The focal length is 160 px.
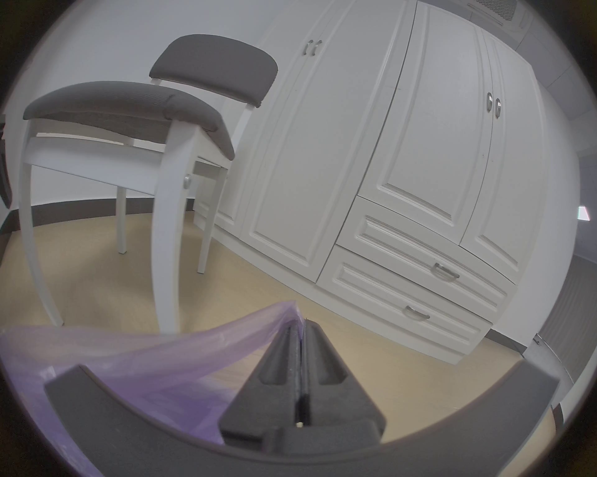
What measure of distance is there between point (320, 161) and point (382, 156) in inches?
8.38

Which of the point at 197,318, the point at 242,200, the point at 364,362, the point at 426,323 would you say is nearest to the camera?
the point at 197,318

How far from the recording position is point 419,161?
412 millimetres

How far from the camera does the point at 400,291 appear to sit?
0.493 metres

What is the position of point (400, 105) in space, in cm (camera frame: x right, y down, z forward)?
(35.2, -46.0, 39.3)

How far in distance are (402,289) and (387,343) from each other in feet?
0.775

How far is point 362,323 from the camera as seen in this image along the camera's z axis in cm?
57.5

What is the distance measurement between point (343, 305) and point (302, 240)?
0.300m

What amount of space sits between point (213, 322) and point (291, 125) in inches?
28.40

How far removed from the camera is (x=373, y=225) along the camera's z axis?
1.623ft

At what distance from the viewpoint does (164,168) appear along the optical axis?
10.7cm

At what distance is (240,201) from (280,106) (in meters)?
0.446

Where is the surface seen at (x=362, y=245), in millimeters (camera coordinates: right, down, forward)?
(217, 22, 520)

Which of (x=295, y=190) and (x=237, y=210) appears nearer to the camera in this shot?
(x=295, y=190)

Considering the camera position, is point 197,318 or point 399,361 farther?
point 399,361

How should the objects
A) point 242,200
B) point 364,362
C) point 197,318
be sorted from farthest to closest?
point 242,200 → point 364,362 → point 197,318

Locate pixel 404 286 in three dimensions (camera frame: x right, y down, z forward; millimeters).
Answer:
(369, 165, 483)

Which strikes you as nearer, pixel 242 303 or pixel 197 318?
pixel 197 318

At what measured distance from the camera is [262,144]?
1.991 feet

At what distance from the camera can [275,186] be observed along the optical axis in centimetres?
61.3

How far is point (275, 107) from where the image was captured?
1.828 ft

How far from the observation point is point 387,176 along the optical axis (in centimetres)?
46.0

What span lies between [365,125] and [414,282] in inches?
22.11
